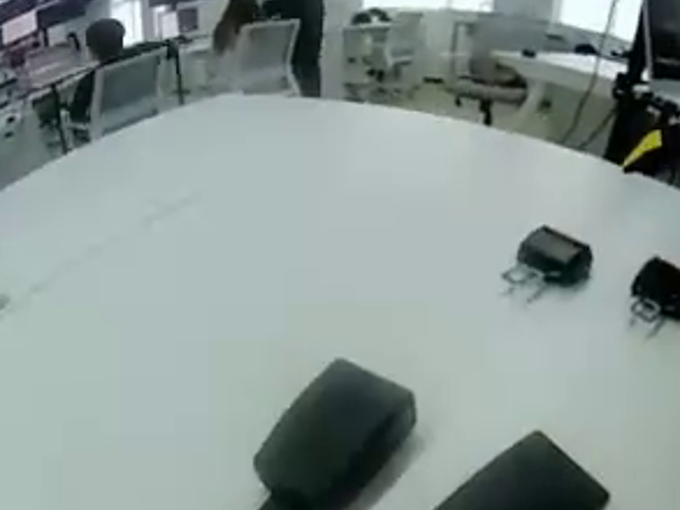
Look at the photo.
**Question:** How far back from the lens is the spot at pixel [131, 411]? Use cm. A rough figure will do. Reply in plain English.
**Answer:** From the lens, the spot at pixel [131, 411] is about 25 cm away.

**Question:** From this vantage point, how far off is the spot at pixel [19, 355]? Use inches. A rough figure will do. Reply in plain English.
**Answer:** The distance from the camera to the spot at pixel [19, 355] is 12 in.

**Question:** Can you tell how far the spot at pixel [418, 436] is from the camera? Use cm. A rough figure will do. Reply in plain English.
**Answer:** The distance from the camera to the spot at pixel [418, 436] is 23 cm.

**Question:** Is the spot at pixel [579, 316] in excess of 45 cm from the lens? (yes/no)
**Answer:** no

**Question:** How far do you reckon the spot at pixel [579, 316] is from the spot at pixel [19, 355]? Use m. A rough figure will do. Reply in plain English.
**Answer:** The estimated distance from the spot at pixel [19, 355] to the spot at pixel [579, 316] is 0.40 m.

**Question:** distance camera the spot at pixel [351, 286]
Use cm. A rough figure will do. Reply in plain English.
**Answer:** The camera is separated from the spot at pixel [351, 286] by 34 cm.

